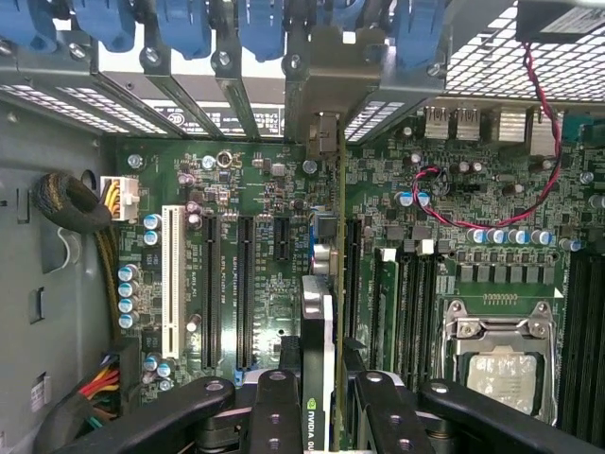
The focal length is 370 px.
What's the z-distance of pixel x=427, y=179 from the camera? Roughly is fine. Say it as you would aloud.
Twenty-two centimetres.
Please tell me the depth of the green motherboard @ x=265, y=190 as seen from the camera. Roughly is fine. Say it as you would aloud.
Twenty-two centimetres.
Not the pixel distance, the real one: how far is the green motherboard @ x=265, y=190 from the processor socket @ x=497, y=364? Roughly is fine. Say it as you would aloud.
Eighteen centimetres.
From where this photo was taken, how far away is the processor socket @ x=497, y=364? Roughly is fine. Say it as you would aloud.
Twenty-three centimetres.
